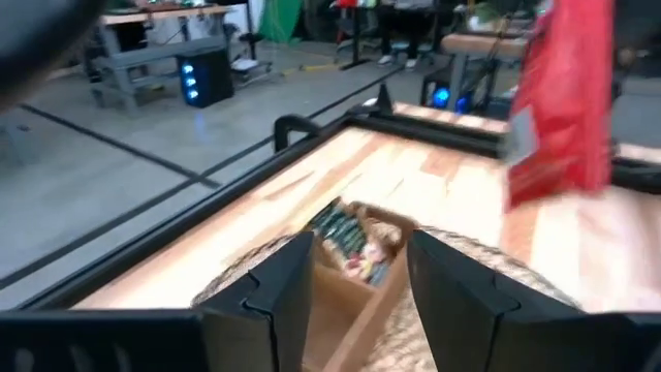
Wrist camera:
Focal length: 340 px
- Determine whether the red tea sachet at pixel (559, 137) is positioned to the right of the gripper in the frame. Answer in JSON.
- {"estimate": true}
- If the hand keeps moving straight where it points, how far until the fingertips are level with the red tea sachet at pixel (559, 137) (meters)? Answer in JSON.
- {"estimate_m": 0.005}
